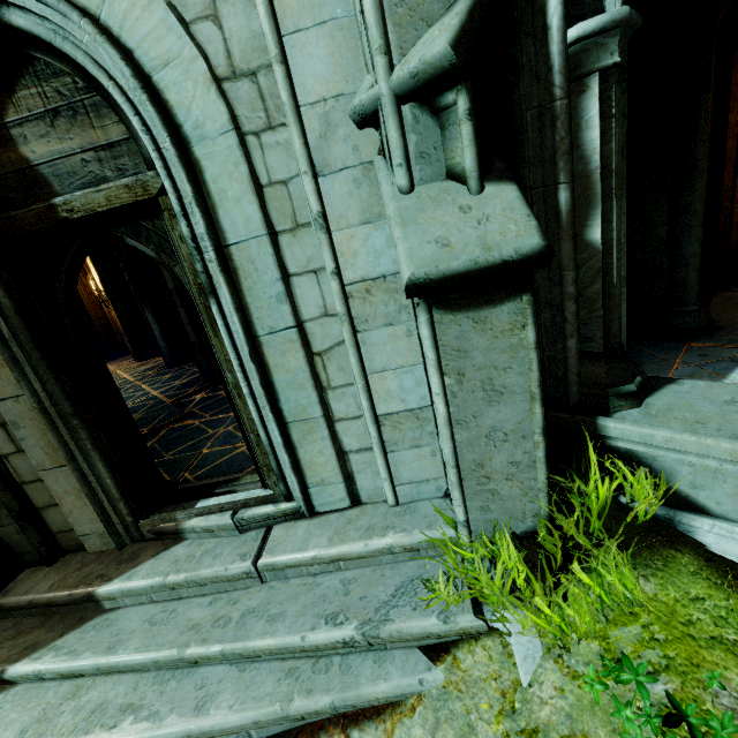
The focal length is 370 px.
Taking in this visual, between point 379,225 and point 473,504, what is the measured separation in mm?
1880

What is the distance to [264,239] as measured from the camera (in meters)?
2.47

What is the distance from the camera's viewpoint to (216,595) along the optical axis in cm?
294

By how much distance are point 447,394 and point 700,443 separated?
142 centimetres

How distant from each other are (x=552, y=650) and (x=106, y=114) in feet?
13.7

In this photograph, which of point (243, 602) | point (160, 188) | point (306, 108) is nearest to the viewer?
point (306, 108)

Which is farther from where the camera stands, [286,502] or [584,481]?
[286,502]

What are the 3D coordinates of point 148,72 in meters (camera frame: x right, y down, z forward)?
(-1.29, -1.74, 2.16)

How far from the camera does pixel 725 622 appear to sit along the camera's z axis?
1.83 metres

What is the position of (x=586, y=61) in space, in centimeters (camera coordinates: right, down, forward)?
(114, -162, 194)

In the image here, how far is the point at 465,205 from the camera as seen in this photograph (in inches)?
72.2

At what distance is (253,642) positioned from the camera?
2.47 m

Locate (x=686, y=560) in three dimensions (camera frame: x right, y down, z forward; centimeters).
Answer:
(179, 108, 208)

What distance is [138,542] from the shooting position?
3.49m

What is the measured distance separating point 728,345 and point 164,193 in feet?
18.1

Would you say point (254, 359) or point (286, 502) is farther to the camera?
point (286, 502)

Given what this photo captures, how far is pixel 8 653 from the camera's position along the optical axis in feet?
9.36

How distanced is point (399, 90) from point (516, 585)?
9.21ft

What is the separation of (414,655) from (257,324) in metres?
2.40

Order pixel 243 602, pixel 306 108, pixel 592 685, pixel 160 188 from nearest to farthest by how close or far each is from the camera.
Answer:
pixel 592 685 < pixel 306 108 < pixel 160 188 < pixel 243 602

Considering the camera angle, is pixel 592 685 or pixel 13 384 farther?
pixel 13 384

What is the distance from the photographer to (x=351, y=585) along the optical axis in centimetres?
271

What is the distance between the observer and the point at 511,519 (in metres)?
2.36
